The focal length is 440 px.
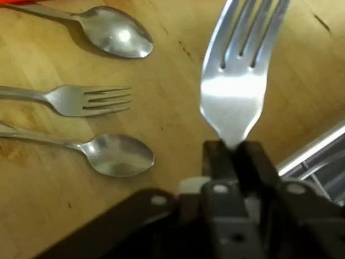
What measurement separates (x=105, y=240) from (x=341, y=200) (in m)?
0.268

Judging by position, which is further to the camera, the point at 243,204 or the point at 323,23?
the point at 323,23

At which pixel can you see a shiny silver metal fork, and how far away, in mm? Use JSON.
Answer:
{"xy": [234, 102], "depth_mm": 166}

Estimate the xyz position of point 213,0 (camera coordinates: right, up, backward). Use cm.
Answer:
(3.8, 12.1, -41.1)

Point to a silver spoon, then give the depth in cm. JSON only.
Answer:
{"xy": [115, 154], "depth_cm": 34.1}

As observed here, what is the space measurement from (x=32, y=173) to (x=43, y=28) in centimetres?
12.5

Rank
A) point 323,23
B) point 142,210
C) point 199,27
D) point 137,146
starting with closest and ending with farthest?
1. point 142,210
2. point 137,146
3. point 199,27
4. point 323,23

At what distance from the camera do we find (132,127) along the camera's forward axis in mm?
365

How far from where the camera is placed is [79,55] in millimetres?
371

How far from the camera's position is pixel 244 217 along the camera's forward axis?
10.9cm

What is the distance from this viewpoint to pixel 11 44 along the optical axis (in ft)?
1.183

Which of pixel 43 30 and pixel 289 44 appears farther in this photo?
pixel 289 44

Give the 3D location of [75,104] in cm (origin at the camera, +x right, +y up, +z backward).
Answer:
(-7.9, 2.0, -35.6)

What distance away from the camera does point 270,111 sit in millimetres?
393

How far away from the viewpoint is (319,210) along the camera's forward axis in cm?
11.8

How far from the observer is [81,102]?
14.08 inches

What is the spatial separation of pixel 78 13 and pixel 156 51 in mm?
75

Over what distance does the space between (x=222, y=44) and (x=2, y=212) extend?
24.1cm

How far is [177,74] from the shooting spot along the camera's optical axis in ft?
1.263
